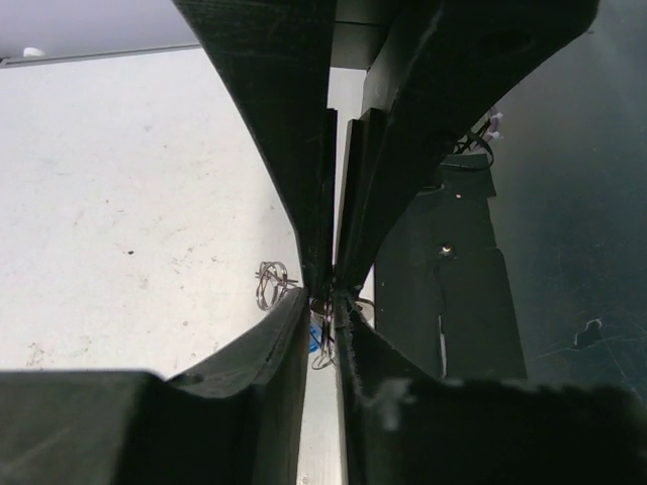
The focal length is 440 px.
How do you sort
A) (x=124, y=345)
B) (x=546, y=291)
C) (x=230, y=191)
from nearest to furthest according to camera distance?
(x=546, y=291) → (x=124, y=345) → (x=230, y=191)

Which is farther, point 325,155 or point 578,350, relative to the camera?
point 578,350

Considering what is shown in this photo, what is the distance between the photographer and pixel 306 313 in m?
0.13

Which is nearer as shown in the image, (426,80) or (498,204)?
(426,80)

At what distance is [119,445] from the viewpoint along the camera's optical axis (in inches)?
1.21

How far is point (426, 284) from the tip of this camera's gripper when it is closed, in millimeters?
304

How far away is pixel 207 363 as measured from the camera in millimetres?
84

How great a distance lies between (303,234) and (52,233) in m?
0.54

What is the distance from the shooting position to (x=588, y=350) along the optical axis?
14.90 inches

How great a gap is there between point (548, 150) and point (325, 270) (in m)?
0.47

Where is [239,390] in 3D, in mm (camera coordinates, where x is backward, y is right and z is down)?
(-64, -12, 22)

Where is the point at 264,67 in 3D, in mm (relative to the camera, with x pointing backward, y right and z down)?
(-75, -10, -30)

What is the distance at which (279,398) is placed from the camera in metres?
0.08

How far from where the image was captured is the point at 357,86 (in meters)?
0.60

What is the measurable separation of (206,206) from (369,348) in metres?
0.47

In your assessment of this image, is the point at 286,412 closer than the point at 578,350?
Yes

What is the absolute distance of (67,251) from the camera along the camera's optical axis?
52.9 cm

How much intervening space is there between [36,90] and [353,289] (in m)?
0.80

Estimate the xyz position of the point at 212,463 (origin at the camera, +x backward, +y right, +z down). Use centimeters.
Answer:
(-5.1, -1.3, 2.6)

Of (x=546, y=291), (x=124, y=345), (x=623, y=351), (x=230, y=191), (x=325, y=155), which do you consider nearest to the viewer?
(x=325, y=155)

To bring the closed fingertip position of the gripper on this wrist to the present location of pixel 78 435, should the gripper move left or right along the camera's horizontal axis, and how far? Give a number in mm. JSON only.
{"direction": "left", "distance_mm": 17}

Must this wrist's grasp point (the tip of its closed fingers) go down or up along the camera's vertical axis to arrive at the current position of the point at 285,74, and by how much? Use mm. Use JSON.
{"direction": "up", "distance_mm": 48}

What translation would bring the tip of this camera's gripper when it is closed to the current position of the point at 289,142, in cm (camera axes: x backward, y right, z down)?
(5.4, -0.7, -4.0)

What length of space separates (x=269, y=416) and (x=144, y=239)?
0.50 metres

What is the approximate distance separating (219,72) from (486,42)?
1.75 inches

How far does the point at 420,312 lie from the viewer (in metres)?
0.42

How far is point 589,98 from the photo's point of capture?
0.54m
